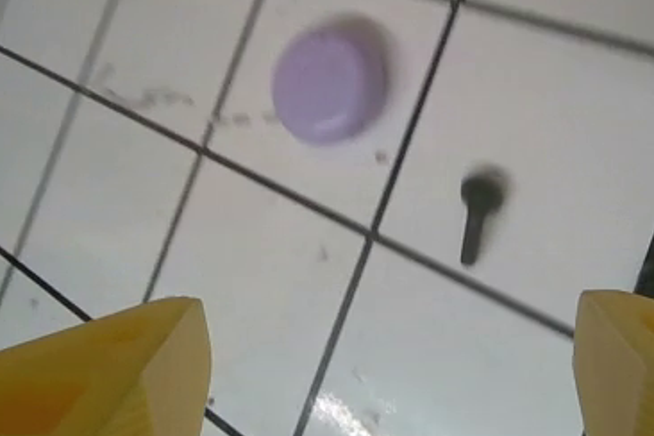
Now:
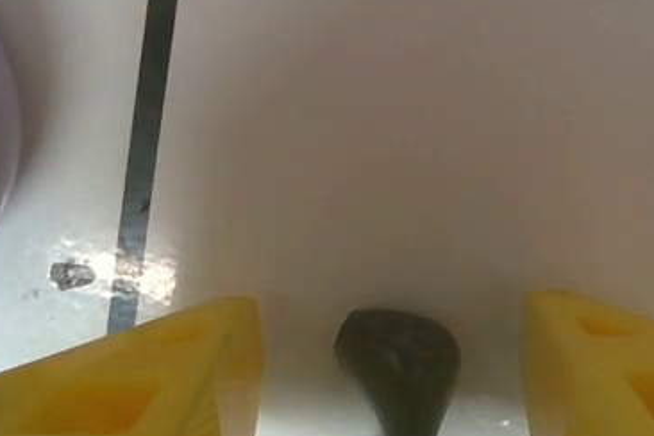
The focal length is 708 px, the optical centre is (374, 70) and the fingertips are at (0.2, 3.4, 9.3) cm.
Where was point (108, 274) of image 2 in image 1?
[392, 162]
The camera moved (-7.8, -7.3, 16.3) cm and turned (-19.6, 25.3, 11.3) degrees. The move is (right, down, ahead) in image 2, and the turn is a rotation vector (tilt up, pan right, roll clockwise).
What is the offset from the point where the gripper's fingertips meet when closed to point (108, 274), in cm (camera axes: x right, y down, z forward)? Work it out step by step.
Same point in image 1: (392, 162)
Lens distortion: small
With the camera's turn undone = (392, 162) rotated by (19.6, -25.3, -11.3) degrees = (52, -60)
Disparity in y = -60 - 274 = -334 px
Pixels from centre = -60 - 70 = -130 px
Depth = (focal length * move down - pixels from centre * move ahead) / disparity = (708 * (-7.3) - (-130) * 16.3) / (-334) = (-5168.4 - (-2119)) / (-334) = -3049.4 / (-334) = 9.1 cm
Right of the camera = (x - centre x) * depth / focal length = (108 - 374) * 9.1 / 708 = -3.4 cm
Down from the camera = (y - centre y) * depth / focal length = (274 - 70) * 9.1 / 708 = 2.6 cm
From the fingertips = (right, down, depth) - fingertips = (-3.4, 2.6, 9.1) - (0.2, 3.4, 9.3) = (-3.6, -0.8, -0.2) cm
Between the fingers? maybe
